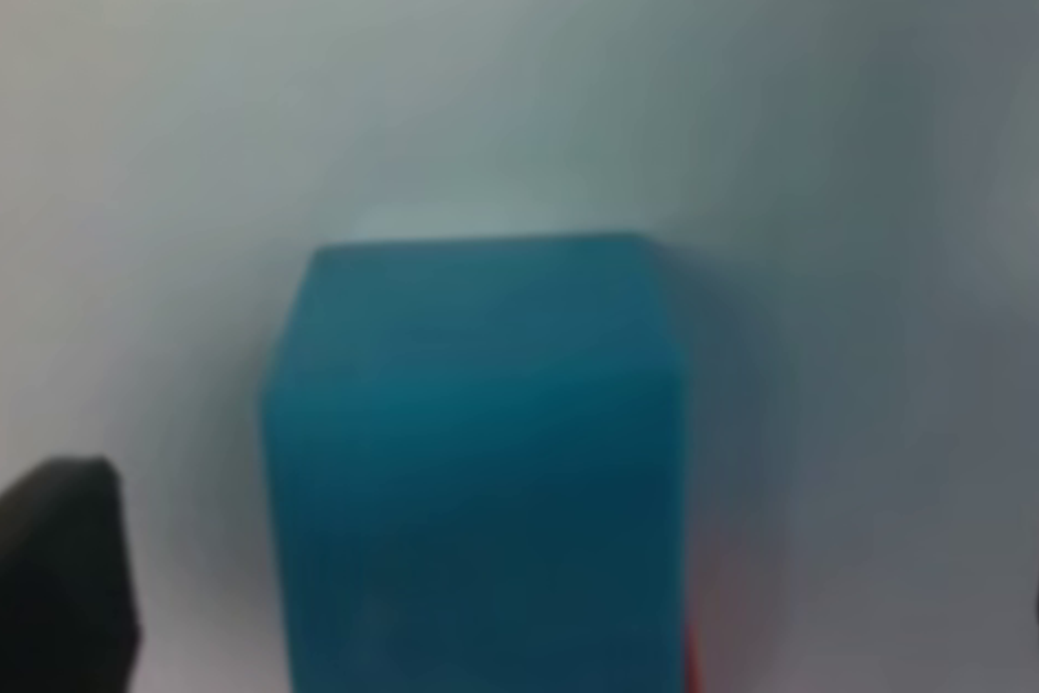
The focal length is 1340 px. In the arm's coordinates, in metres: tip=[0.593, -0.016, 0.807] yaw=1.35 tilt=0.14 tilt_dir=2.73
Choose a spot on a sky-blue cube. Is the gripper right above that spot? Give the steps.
Sky-blue cube: pixel (472, 476)
Going straight down, the gripper lands at: (558, 501)
Offset right in the picture ≈ -0.008 m
Offset up in the picture ≈ 0.003 m
Picture right, in the arm's axes = (cos(yaw), sin(yaw)) = (cos(1.35), sin(1.35)) = (0.219, 0.976)
Picture up, in the arm's axes = (-sin(yaw), cos(yaw)) = (-0.976, 0.219)
Move = offset right · picture right + offset up · picture up = -0.008 · (0.219, 0.976) + 0.003 · (-0.976, 0.219) = (-0.005, -0.007) m
New position = tip + move = (0.593, -0.016) + (-0.005, -0.007) = (0.588, -0.023) m
Distance to move = √((-0.005)² + (-0.007)²) = 0.009 m
Lined up (within 0.02 m)? 0.009 < 0.02, so yes
